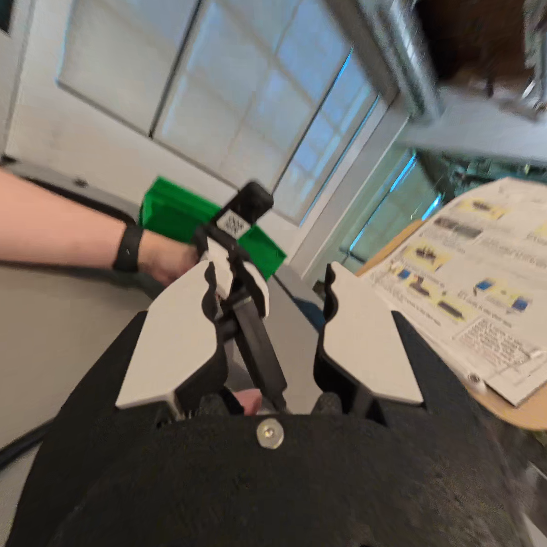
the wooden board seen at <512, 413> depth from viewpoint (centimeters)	28.7
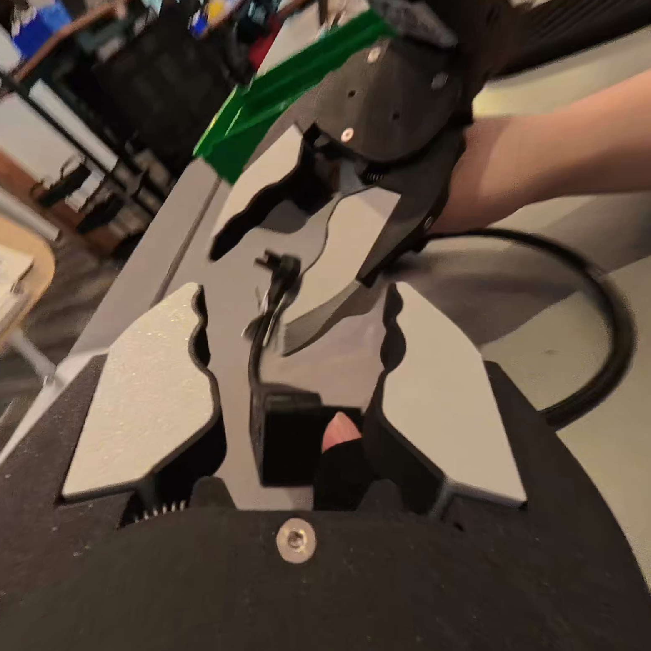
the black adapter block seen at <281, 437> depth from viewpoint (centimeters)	14.4
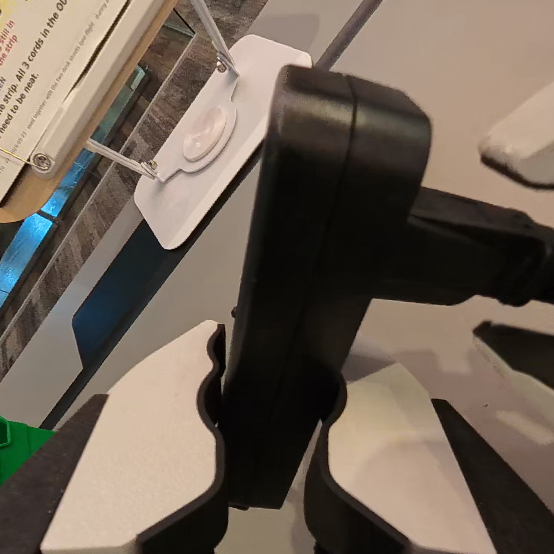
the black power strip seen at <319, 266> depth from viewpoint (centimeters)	7.1
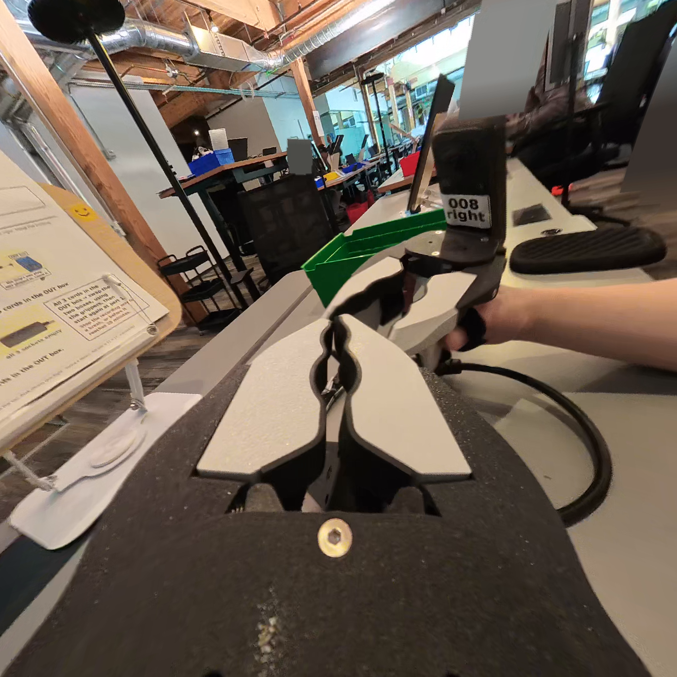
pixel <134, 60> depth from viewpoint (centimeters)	408.3
